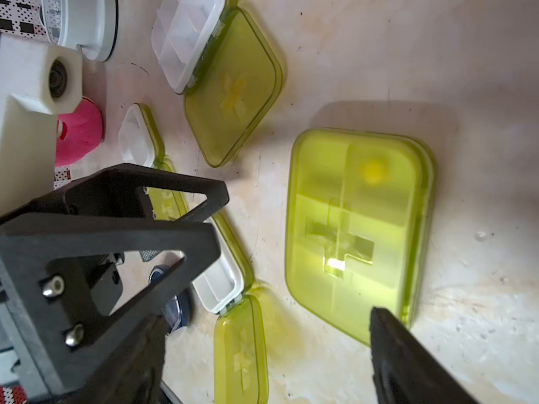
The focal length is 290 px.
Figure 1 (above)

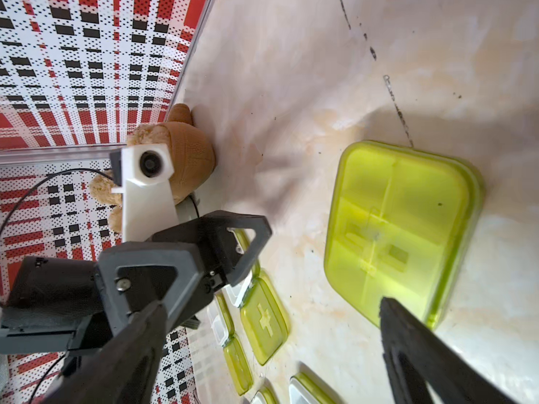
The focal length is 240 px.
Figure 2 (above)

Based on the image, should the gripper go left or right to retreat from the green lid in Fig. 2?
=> Left.
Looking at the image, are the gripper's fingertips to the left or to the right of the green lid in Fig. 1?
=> Left.
